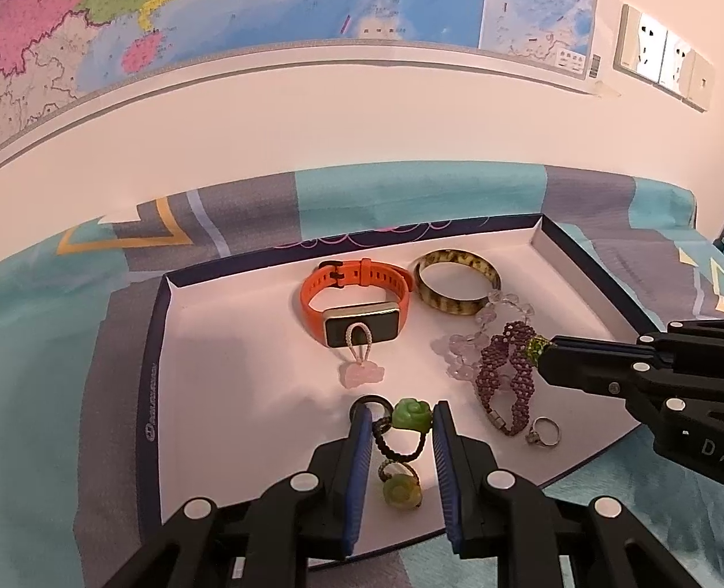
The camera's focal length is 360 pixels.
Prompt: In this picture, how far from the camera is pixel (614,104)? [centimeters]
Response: 29.4

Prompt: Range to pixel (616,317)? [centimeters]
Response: 20.5

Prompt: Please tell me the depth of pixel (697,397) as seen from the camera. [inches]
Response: 2.9

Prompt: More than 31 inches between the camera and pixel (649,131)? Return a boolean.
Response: false

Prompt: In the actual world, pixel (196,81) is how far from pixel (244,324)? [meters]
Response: 0.195

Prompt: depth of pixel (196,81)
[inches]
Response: 8.7

